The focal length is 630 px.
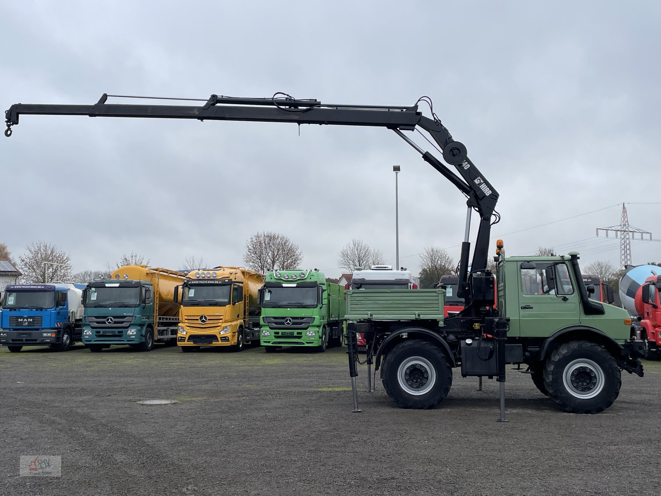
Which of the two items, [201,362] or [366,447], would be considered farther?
[201,362]

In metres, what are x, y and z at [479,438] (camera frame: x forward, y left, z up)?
(8.23, -1.95, -2.48)

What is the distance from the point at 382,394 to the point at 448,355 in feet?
6.80

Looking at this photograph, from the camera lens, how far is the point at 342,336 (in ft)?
95.5

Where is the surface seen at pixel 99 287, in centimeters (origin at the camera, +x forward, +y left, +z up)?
(2541, 927, -159)

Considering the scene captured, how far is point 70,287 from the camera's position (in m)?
28.4

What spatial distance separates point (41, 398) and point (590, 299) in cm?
1012

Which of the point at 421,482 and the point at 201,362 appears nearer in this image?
the point at 421,482

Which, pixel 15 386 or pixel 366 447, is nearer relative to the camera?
pixel 366 447

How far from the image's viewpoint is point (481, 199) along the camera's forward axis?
12289 mm

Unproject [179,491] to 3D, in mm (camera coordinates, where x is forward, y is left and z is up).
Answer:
(5934, 1413, -2286)

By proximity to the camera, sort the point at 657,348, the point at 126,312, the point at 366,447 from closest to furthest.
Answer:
the point at 366,447, the point at 657,348, the point at 126,312

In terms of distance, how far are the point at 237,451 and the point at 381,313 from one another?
422 cm

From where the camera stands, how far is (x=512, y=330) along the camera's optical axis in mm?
10711

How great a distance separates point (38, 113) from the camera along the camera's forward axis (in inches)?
522

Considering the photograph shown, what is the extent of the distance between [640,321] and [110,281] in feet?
65.2

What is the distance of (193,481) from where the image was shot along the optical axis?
6258 millimetres

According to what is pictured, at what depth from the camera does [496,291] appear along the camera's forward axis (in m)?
11.6

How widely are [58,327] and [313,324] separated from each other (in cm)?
1081

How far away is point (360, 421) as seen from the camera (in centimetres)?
941

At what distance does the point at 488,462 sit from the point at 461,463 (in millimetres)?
315

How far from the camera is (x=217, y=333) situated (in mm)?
24344

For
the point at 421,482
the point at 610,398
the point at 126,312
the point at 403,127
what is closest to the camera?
the point at 421,482
